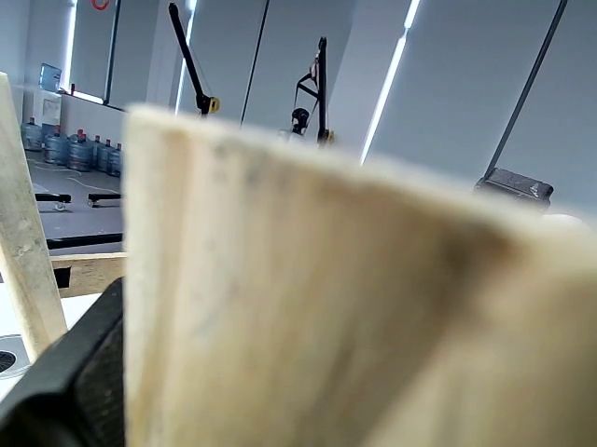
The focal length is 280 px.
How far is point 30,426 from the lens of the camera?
0.141ft

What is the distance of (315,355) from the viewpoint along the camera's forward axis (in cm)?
5.9

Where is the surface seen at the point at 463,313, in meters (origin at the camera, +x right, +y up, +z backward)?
(0.031, -0.013, -0.053)

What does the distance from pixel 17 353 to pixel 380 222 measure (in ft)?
1.069

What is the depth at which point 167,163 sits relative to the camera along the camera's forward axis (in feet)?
0.203

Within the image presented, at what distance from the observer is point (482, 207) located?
2.36 inches

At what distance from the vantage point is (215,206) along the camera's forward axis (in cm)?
6.0

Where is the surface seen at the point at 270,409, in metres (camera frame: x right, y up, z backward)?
(-0.006, -0.036, -0.062)

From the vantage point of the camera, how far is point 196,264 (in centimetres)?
6.1

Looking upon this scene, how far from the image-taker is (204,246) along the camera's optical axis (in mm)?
60

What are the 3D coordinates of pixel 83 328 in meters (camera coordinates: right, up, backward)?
(-0.044, -0.017, -0.057)

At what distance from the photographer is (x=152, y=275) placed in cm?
6.3

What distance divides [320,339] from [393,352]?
1.5cm

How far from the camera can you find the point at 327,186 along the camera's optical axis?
0.193 ft

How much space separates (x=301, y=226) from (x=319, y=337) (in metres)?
0.024

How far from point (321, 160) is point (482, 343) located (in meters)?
0.046

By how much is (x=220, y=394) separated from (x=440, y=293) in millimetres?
51
